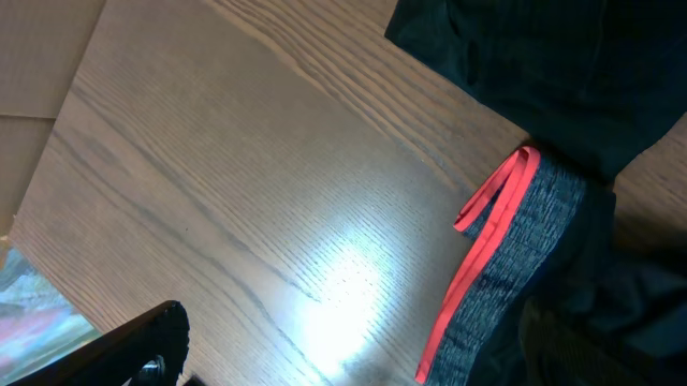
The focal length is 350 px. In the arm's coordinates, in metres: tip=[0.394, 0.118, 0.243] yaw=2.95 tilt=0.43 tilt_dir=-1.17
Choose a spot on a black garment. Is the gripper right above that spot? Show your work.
Black garment: pixel (573, 64)
Going straight down, the gripper lands at: (410, 203)
Offset right in the image ≈ 0.107 m
Offset up in the image ≈ 0.104 m
Image right, in the arm's axes = (cos(yaw), sin(yaw)) = (cos(2.95), sin(2.95)) = (-0.982, 0.190)
Image up, in the arm's axes = (-sin(yaw), cos(yaw)) = (-0.190, -0.982)
Move = offset right × image right + offset up × image up = 0.107 × (-0.982, 0.190) + 0.104 × (-0.190, -0.982) = (-0.125, -0.082) m
New position = tip + move = (0.394, 0.118) + (-0.125, -0.082) = (0.269, 0.036) m
Length of the move = √((-0.125)² + (-0.082)²) = 0.149 m
Lined up (within 0.02 m)? 0.149 ≥ 0.02, so no
